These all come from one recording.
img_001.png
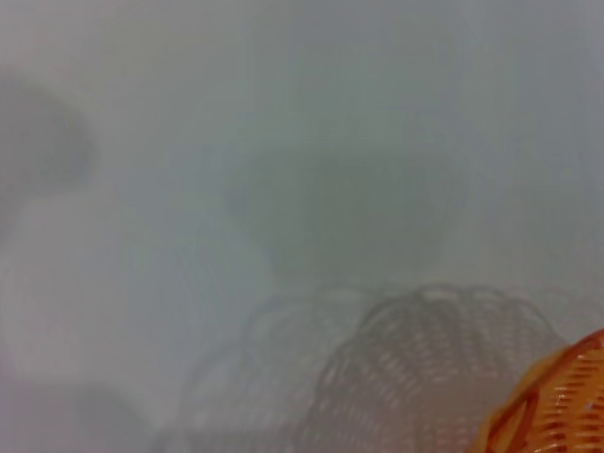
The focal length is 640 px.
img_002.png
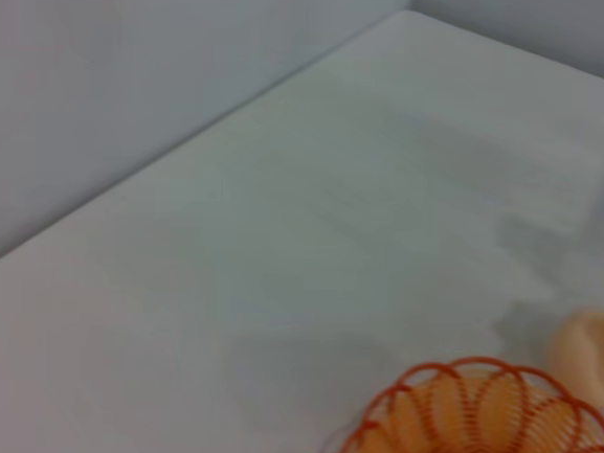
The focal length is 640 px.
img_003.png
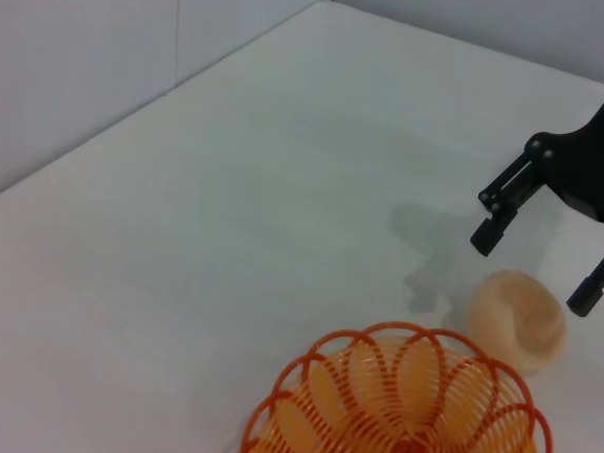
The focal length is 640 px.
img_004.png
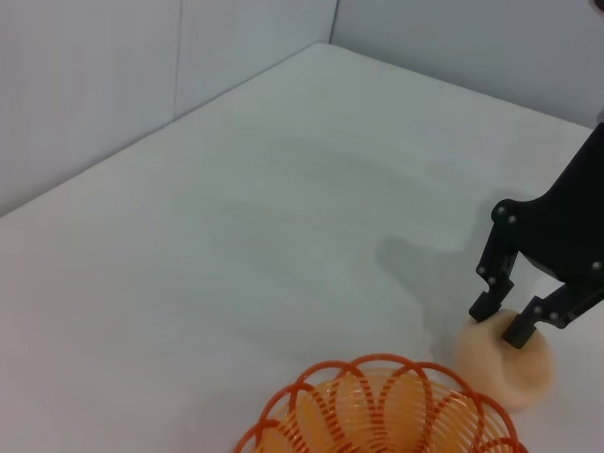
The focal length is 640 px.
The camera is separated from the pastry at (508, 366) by 39.3 cm.
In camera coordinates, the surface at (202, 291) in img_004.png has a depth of 43.5 cm.
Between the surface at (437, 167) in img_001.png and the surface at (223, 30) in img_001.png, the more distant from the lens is the surface at (437, 167) in img_001.png.
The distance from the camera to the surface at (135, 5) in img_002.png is 41.0 cm.
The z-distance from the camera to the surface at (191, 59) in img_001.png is 21.9 cm.
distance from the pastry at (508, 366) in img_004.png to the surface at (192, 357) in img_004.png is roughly 19.3 cm
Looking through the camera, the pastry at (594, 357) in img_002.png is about 39.1 cm away.
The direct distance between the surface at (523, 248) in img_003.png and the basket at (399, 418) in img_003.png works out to 22.3 cm.
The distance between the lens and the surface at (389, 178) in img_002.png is 55.4 cm.
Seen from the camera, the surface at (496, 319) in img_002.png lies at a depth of 44.4 cm.
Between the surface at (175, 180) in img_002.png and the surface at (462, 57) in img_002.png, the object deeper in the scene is the surface at (462, 57) in img_002.png.
